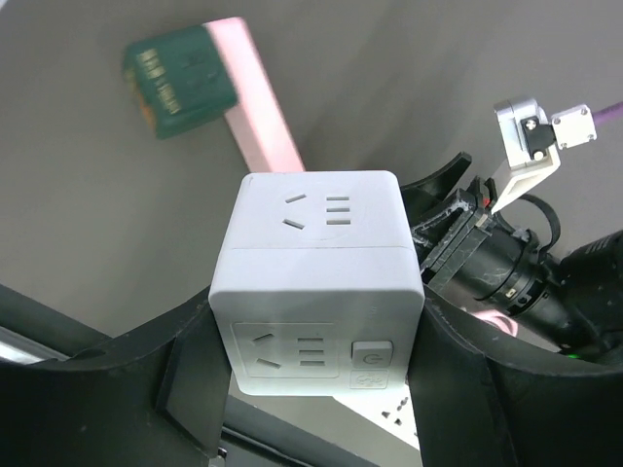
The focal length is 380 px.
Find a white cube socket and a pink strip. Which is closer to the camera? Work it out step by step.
White cube socket: pixel (316, 294), depth ~ 10.4 cm
Pink strip: pixel (256, 121), depth ~ 27.7 cm
Comparison: 10.4 < 27.7
Closer to the camera: white cube socket
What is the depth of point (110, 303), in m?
0.313
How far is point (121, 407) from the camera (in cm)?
6.1
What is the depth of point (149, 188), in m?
0.309
